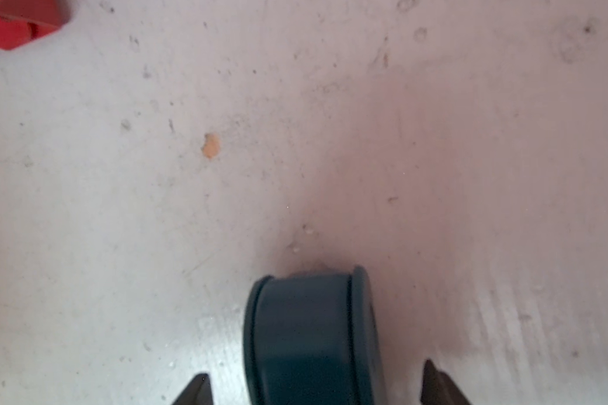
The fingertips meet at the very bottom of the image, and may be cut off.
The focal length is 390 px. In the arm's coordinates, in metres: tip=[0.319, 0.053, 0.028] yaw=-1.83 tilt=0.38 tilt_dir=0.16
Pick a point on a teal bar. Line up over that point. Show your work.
Teal bar: at (311, 337)
Going straight down, the gripper lands at: (331, 395)
Error right in the picture ≈ -0.002 m
Error up in the picture ≈ 0.020 m
Picture right, in the arm's axes = (cos(yaw), sin(yaw)) = (cos(-1.83), sin(-1.83)) = (-0.256, -0.967)
Picture up, in the arm's axes = (-sin(yaw), cos(yaw)) = (0.967, -0.256)
Move = error right × picture right + error up × picture up = -0.002 × (-0.256, -0.967) + 0.020 × (0.967, -0.256) = (0.020, -0.003) m
New position = tip + move = (0.319, 0.053) + (0.020, -0.003) = (0.339, 0.050) m
Length of the move = √(0.020² + (-0.003)²) = 0.02022 m
Lined up to begin with (within 0.02 m)? 0.02022 ≥ 0.02, so no
